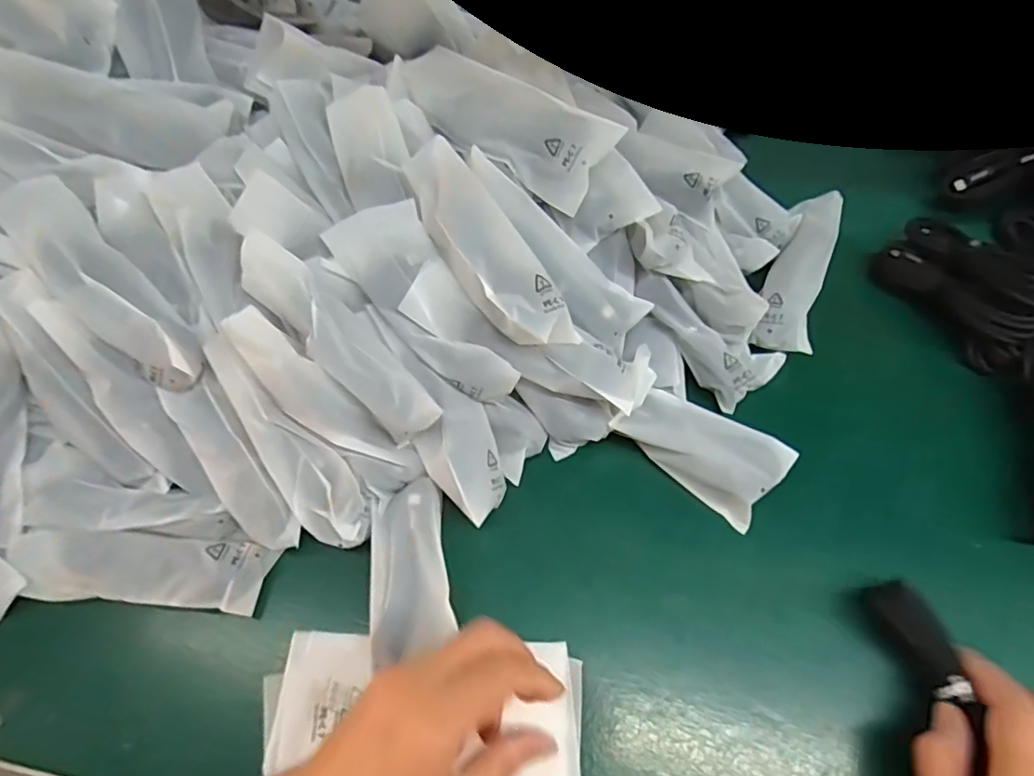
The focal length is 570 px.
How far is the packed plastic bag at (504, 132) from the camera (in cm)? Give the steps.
Endpoints: (403, 63), (588, 179)
Actual size ≈ 14.8 cm
Size in pixels = √((588 − 403)² + (179 − 63)²) = 218 px
Depth = focal length × actual size ÷ size in pixels = 570 × 14.8 ÷ 218 = 38.7 cm
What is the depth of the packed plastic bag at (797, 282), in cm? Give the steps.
Endpoints: (817, 197), (782, 352)
Actual size ≈ 12.0 cm
Size in pixels = √((817 − 782)² + (352 − 197)²) = 159 px
Depth = focal length × actual size ÷ size in pixels = 570 × 12.0 ÷ 159 = 43.0 cm
